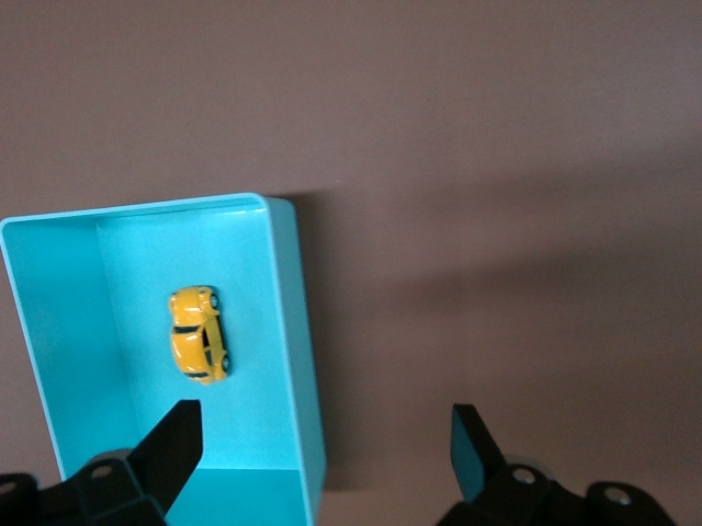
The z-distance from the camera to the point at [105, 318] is 18 inches.
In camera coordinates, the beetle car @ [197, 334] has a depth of 17 inches.
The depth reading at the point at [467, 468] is 5 inches.
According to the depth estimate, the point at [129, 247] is 17 inches from the camera.
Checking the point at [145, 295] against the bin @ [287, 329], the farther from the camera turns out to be the point at [145, 295].
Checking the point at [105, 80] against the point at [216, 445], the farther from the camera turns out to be the point at [216, 445].
